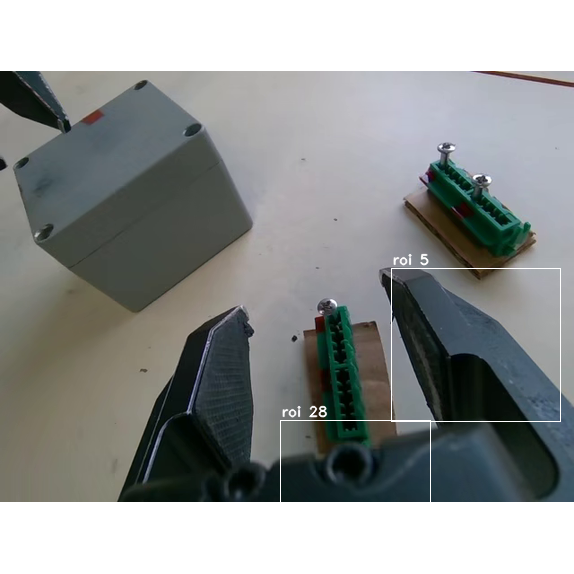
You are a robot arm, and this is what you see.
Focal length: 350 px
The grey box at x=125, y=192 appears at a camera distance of 0.13 m.
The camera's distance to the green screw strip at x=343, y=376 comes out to 0.12 m.
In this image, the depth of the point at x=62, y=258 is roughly 0.14 m.
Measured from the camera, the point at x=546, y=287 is 0.13 m away.
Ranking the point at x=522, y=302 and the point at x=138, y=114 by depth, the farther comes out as the point at x=138, y=114.
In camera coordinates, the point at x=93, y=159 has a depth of 0.15 m.
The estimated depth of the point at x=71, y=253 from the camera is 0.14 m.
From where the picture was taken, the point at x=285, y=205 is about 0.18 m away.
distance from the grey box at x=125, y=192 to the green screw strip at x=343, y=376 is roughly 0.11 m
